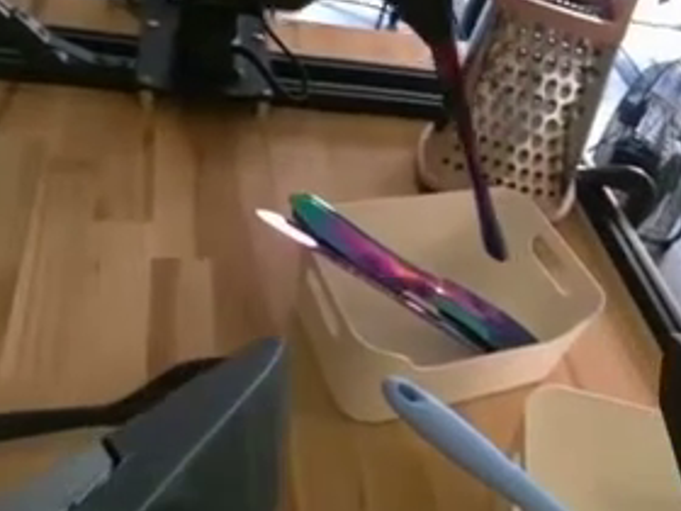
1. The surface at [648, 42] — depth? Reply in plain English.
Close to 132.4 inches.
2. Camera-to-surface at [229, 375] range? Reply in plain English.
The surface at [229, 375] sits about 3.6 inches away.
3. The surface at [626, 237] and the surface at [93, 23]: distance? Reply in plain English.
Just about 23.0 inches.
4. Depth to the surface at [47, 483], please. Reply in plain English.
That's 2.7 inches.
